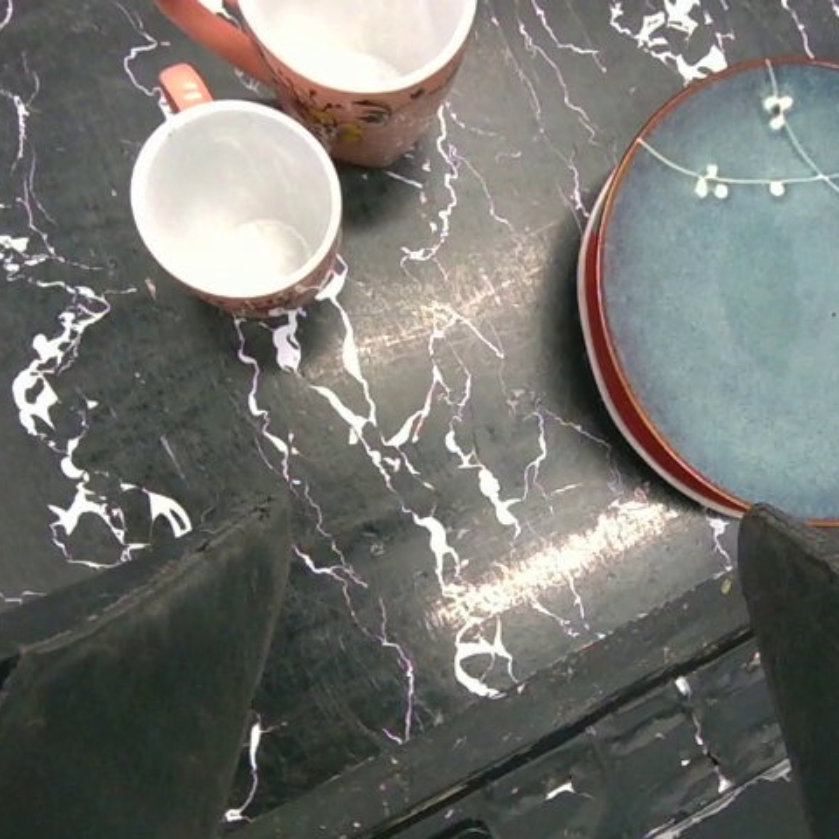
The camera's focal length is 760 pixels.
**To get the dark teal plate seen at <811, 310> more centred, should the arm rotate the camera a bit left?
[a] yes [b] no**
b

**Which direction, left or right, would you tug the dark teal plate seen at <811, 310> to get it nearer the middle of the image?
[a] left [b] right**
a

